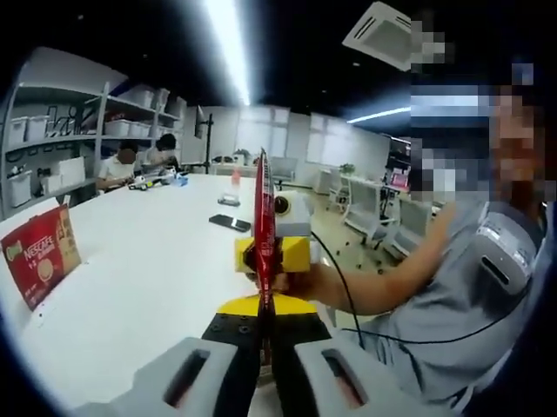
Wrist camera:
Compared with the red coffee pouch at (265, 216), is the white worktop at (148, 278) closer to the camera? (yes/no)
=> no
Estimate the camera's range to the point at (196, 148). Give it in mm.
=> around 4610 millimeters
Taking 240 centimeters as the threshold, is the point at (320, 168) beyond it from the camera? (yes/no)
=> yes
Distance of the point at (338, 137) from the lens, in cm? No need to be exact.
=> around 495 centimeters
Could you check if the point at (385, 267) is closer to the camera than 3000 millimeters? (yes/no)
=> yes
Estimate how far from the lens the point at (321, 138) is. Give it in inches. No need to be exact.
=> around 196 inches
